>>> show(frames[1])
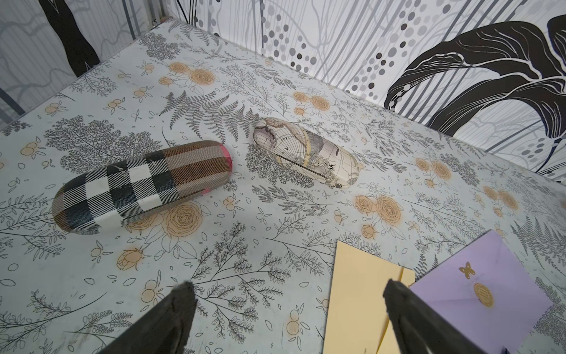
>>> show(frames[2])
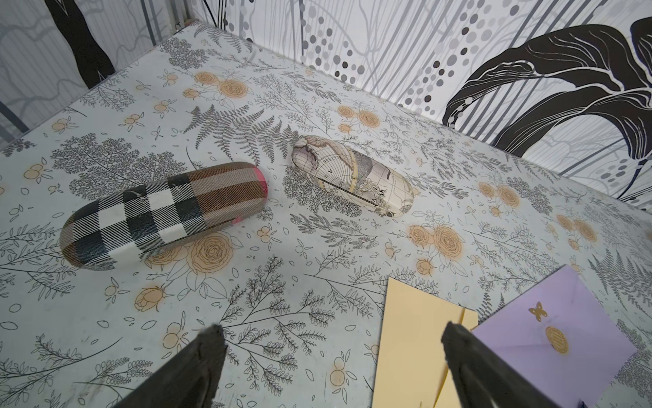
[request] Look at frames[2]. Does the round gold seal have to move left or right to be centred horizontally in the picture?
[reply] left
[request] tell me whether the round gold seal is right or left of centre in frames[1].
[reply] right
